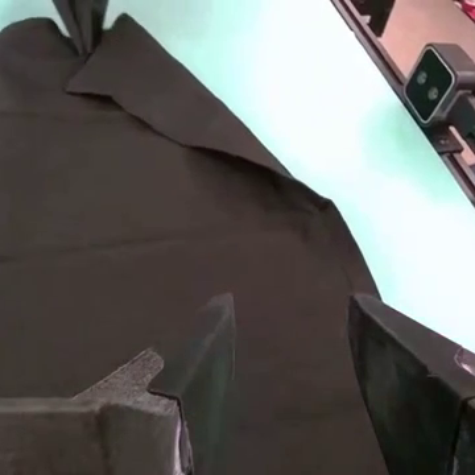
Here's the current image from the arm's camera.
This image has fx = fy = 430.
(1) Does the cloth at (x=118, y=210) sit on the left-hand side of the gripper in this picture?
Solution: Yep
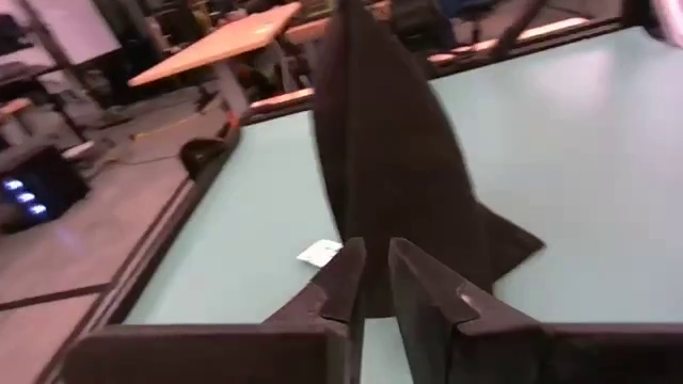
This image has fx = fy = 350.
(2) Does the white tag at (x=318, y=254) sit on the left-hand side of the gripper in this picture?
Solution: Yep
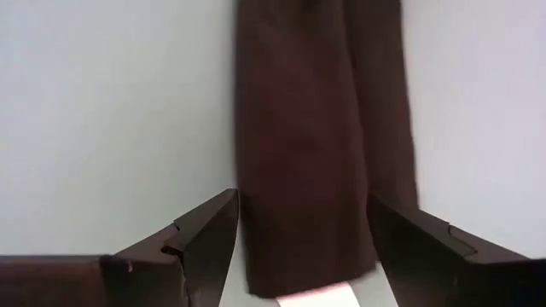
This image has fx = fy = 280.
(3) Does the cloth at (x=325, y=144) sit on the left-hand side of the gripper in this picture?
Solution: Nope
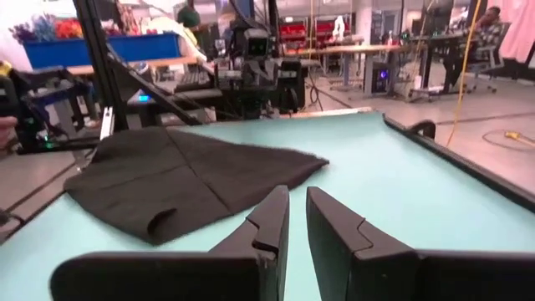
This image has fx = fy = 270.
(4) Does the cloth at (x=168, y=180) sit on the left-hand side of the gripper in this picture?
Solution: Yep
